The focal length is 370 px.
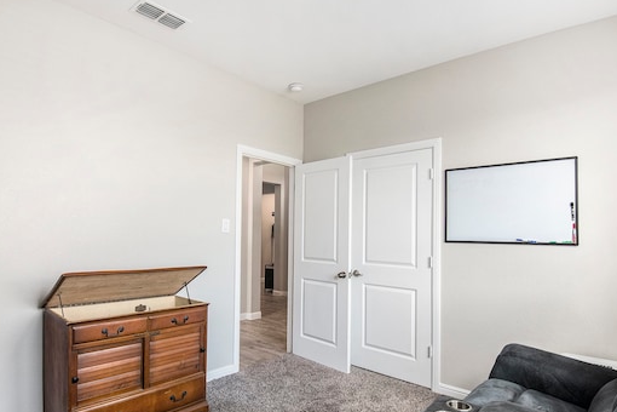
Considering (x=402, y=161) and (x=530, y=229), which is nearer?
(x=530, y=229)

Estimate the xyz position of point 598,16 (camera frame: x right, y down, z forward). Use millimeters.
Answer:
(1897, -1235, 2529)

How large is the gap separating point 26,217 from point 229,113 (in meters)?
1.82

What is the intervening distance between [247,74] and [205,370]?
2551 millimetres

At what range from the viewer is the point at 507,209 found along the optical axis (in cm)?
281

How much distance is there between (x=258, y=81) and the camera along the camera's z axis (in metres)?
3.66

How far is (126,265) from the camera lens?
2700 millimetres

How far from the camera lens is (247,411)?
2.60m

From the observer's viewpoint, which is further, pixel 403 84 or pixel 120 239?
pixel 403 84

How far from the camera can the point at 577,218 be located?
2.53 metres

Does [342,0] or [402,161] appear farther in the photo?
[402,161]

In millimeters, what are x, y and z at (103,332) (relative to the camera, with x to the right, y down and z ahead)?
(-1188, 734, 2105)

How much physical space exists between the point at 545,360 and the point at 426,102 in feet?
7.10

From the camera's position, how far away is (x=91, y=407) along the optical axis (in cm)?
202

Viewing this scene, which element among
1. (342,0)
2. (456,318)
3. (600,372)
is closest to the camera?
(600,372)

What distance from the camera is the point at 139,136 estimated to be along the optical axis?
2.83 metres

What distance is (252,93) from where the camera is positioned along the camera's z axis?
12.1 feet

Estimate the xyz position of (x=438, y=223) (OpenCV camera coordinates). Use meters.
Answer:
(1.09, 0.15, 3.13)

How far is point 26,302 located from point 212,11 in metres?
2.20

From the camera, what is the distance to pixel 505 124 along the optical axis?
2.87m

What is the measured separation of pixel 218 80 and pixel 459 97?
2.07 m

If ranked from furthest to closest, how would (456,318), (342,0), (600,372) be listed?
(456,318) > (342,0) > (600,372)

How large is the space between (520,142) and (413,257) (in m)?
1.22
